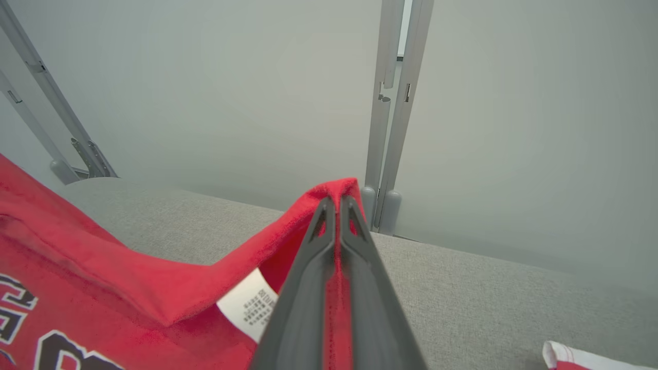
Along the viewing direction, how far away is the spot at pixel column 430, row 42 (inches)? Answer in JSON.

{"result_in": 17.2}

Is the spot at pixel column 232, row 99 nearer the camera than the spot at pixel column 85, row 186 is? Answer in JSON.

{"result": false}

The spot at pixel column 418, row 56 closer than 30 inches to the lens? Answer in JSON.

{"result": true}

Do you think the spot at pixel column 236, row 57 or the spot at pixel column 266, row 191 is closer to the camera? Answer in JSON.

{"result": "spot at pixel column 236, row 57"}

Work out how far the spot at pixel column 436, row 184 is from the camera's viewpoint. Report lengths in inches. Answer in JSON.

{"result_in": 24.0}

